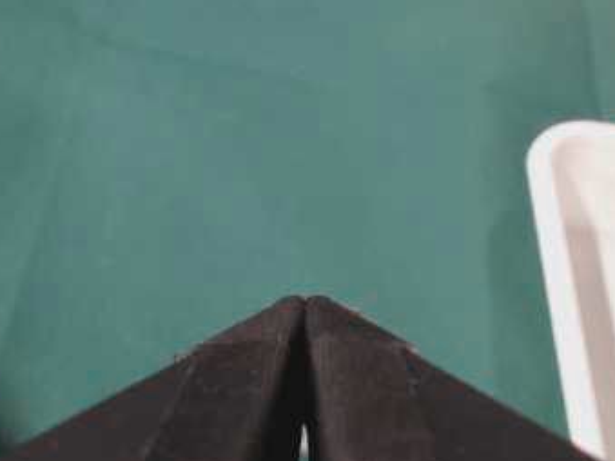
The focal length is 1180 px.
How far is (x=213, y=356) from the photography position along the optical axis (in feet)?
0.41

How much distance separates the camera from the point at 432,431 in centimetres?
10.1

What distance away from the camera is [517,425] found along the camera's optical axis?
0.10 m

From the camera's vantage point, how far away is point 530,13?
1.975ft

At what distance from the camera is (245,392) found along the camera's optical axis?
113mm

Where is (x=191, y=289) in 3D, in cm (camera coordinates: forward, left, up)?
(44.2, 4.4, -2.2)

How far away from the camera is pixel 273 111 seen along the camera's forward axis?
1.701 ft

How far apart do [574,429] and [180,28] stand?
0.884 ft

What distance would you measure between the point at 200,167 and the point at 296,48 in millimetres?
95

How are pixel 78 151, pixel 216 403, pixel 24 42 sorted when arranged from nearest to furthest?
1. pixel 216 403
2. pixel 78 151
3. pixel 24 42

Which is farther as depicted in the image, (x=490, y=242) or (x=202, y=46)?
(x=202, y=46)

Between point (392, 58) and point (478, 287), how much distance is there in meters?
0.14

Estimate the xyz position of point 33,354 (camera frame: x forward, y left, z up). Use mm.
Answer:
(410, 96, -43)

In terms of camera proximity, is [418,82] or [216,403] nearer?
[216,403]

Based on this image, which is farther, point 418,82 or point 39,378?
point 418,82

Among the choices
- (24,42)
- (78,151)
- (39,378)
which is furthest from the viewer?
(24,42)

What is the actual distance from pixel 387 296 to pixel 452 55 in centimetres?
16.1

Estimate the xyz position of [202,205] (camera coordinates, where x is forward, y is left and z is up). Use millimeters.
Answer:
(472, 42, 10)

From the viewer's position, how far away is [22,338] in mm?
414

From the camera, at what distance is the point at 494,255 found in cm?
48.1

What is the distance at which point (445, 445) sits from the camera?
97 millimetres

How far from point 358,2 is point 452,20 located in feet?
0.16
